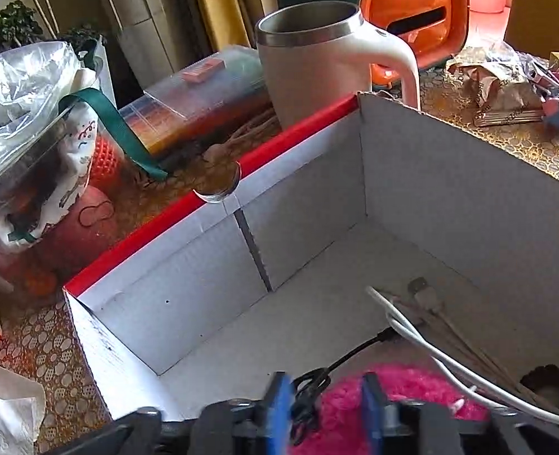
From where this photo was taken, how far away is the spot at <77, 357>, in cm? Format: JSON
Answer: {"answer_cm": 29.8}
The spot at <90, 179> or the spot at <230, 213>: which one is nearer the camera? Format: JSON
Answer: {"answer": "spot at <230, 213>"}
Roughly how far is the spot at <43, 121> from the spot at <333, 46> in the actual scene, in cm? Format: JSON
Answer: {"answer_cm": 22.7}
Find the distance between the spot at <230, 213> and the spot at <369, 151>. Use cm. Format: JSON
Answer: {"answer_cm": 10.0}
